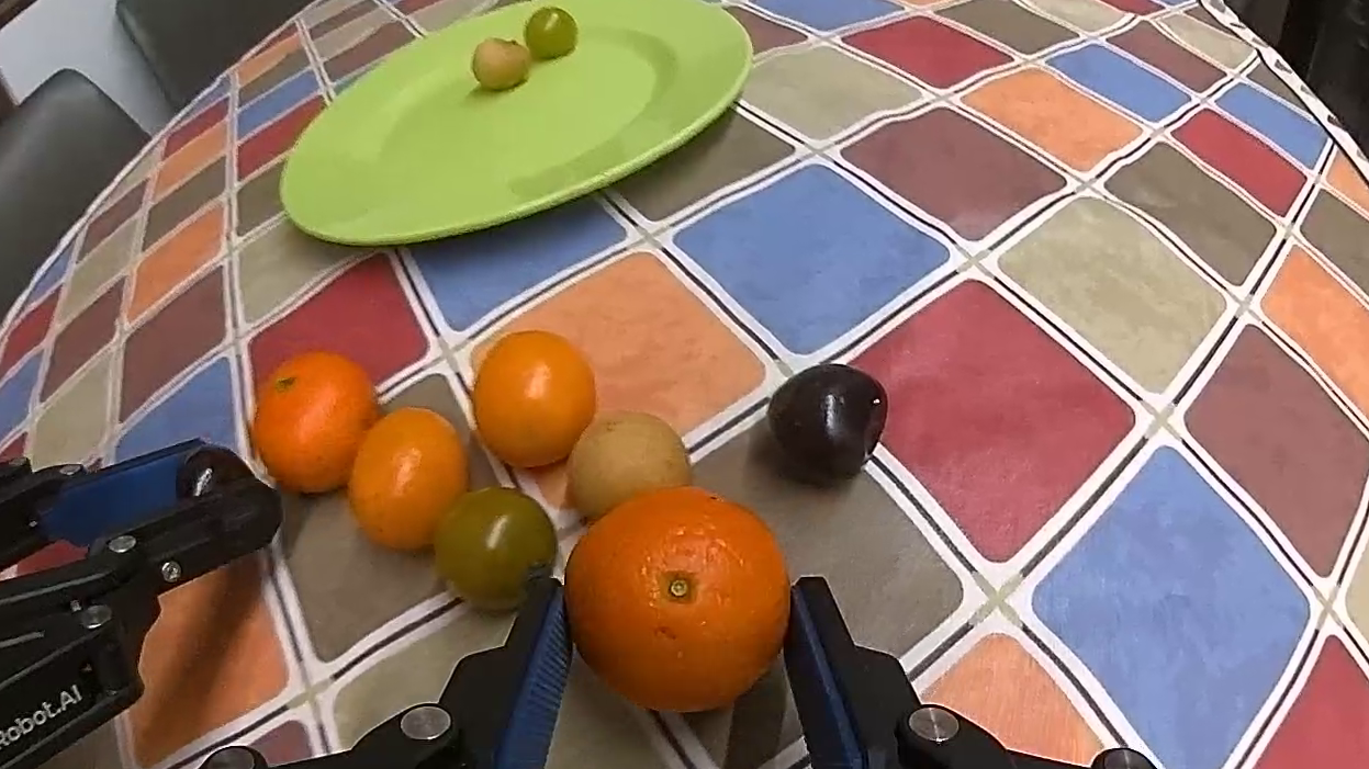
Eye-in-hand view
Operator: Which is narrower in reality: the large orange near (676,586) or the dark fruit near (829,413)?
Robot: dark fruit
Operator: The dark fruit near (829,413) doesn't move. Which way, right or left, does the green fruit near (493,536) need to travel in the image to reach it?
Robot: right
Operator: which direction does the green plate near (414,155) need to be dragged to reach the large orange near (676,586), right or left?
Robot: right
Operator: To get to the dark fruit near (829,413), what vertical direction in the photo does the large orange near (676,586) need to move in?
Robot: up
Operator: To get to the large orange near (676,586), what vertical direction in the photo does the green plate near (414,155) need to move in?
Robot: down
